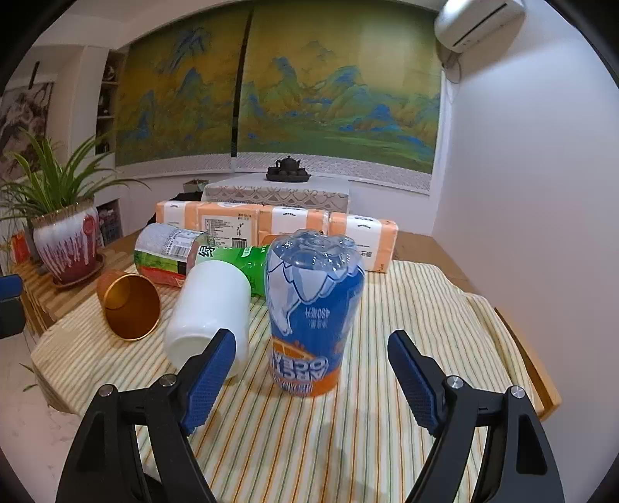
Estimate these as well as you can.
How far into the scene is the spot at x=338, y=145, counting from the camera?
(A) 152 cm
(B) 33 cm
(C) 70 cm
(A) 152 cm

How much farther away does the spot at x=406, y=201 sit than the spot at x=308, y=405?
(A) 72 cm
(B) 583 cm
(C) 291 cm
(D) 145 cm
(D) 145 cm

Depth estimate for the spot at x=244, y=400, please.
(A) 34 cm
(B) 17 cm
(B) 17 cm

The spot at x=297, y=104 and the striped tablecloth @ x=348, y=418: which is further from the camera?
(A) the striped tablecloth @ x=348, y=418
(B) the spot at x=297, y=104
(B) the spot at x=297, y=104

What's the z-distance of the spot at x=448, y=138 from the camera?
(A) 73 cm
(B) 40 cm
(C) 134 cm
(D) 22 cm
(C) 134 cm

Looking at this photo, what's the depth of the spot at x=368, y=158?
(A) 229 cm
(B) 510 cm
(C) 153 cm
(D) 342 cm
(C) 153 cm

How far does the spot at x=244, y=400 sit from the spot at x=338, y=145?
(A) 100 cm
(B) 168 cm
(B) 168 cm

